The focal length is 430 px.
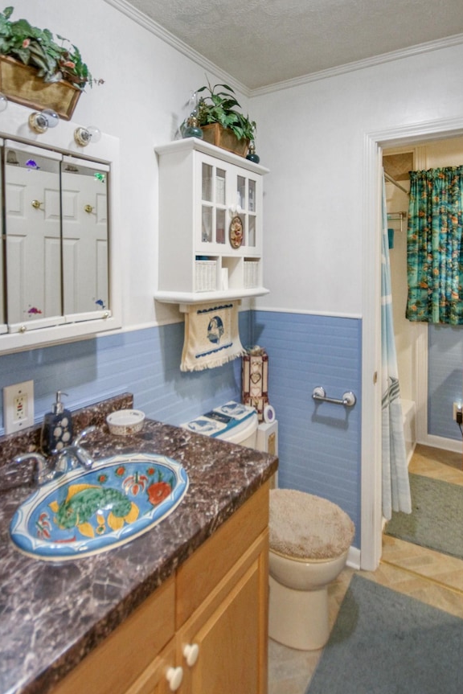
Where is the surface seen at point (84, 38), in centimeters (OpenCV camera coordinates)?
(-46, -96, 133)

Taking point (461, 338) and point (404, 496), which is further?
point (461, 338)

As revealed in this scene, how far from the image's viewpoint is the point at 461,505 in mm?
2601

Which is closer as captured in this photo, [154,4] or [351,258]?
[154,4]

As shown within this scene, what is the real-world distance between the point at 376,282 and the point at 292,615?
1.42 m

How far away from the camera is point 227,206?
5.55 ft

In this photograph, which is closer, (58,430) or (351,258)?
(58,430)

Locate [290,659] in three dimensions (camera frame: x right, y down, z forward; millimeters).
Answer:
(220, 1168, 1600)

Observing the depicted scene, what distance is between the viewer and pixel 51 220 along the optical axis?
3.74 ft

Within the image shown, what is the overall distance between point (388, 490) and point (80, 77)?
2085 millimetres

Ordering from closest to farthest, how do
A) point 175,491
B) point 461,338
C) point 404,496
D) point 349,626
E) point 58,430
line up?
point 175,491 < point 58,430 < point 349,626 < point 404,496 < point 461,338

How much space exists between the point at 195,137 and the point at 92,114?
0.37 metres

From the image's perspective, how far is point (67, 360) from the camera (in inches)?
52.0

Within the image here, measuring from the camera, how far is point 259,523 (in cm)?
116

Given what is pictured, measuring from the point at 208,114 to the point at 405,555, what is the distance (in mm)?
2225

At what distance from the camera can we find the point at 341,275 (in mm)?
2016

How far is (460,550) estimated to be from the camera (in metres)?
2.19

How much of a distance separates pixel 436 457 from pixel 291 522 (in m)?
2.03

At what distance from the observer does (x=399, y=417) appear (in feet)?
7.00

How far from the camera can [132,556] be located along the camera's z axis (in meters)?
0.79

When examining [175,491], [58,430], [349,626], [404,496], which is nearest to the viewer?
[175,491]

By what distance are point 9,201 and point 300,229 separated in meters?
1.41

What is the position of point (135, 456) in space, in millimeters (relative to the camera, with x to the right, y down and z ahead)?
(-265, 302, 1181)
